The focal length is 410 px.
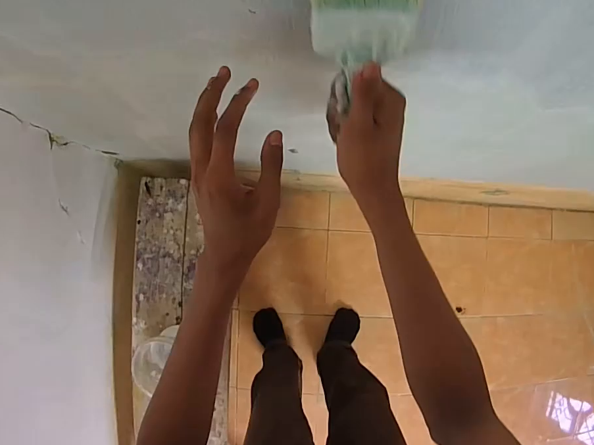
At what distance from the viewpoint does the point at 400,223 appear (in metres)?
0.347

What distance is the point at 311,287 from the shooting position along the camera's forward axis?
4.660ft

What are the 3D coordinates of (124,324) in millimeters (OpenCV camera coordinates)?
(-447, 268, 964)

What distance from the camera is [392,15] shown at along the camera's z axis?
0.237m

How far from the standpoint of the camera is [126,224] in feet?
3.467

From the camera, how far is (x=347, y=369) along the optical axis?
1.284 m

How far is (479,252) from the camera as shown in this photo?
1.390 meters

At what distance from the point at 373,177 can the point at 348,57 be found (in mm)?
104

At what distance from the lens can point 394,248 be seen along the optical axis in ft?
1.166

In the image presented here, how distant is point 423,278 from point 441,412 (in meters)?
0.142

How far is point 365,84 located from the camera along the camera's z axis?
285mm

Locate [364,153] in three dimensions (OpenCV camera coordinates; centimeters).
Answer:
(5.5, -5.6, 32.1)

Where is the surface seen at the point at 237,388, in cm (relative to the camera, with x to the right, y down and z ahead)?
(-21.1, 59.2, 134.9)

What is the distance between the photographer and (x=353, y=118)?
30.7cm

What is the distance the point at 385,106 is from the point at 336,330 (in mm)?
1173

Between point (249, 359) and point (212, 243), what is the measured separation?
113.6cm
